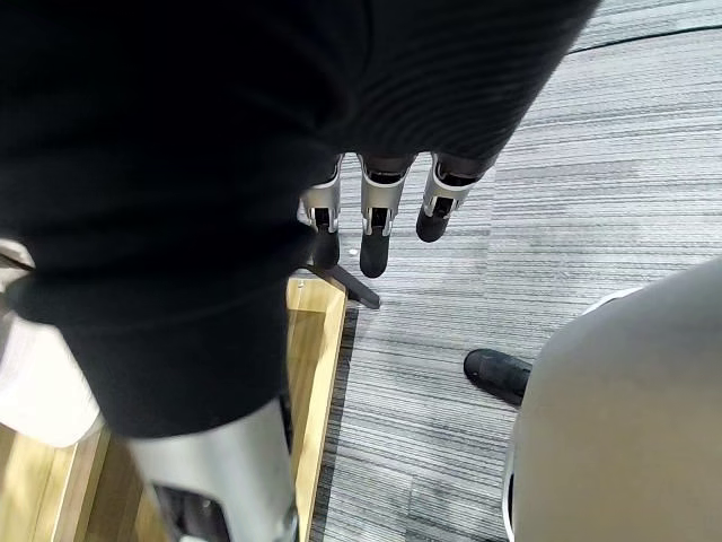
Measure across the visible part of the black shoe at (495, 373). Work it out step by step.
True span ≈ 6.2 cm
Edges: (488, 391), (504, 354)
Span in the image = √((504 - 488)² + (391 - 354)²) = 40 px
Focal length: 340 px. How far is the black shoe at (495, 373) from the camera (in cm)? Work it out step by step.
Distance = focal length · true span / span in the image = 340 · 6.2 / 40 = 52.7 cm
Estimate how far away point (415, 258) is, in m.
0.630
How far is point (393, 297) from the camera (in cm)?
62.8
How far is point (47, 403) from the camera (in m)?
0.198
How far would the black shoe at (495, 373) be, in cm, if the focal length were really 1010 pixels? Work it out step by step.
Distance = focal length · true span / span in the image = 1010 · 6.2 / 40 = 156.6 cm
